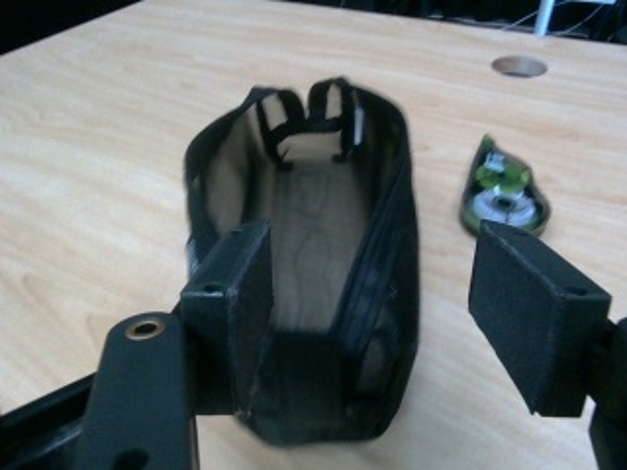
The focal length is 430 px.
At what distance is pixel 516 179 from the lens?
0.254 meters

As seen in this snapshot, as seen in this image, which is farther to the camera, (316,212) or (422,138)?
(422,138)

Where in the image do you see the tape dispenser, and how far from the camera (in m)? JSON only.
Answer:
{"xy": [502, 196], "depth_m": 0.244}

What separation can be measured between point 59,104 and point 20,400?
315 millimetres

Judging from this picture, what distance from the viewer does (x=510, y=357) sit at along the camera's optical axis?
0.084 meters

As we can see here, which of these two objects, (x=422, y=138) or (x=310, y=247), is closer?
(x=310, y=247)

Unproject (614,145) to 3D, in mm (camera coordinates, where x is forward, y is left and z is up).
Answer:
(292, -214, 63)

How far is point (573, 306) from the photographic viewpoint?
0.068 meters

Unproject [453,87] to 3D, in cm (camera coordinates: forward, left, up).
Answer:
(37.4, -12.5, 13.2)

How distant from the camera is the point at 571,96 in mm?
344

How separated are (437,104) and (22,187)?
1.082 ft

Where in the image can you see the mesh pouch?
[308,284]

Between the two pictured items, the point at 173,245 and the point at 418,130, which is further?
the point at 418,130

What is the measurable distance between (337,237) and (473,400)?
0.375ft

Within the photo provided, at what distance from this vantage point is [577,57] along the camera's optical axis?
0.396 meters

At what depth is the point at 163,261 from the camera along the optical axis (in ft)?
0.827

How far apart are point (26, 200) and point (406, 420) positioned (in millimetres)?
293

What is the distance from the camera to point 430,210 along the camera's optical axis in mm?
262

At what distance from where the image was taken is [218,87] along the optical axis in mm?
414
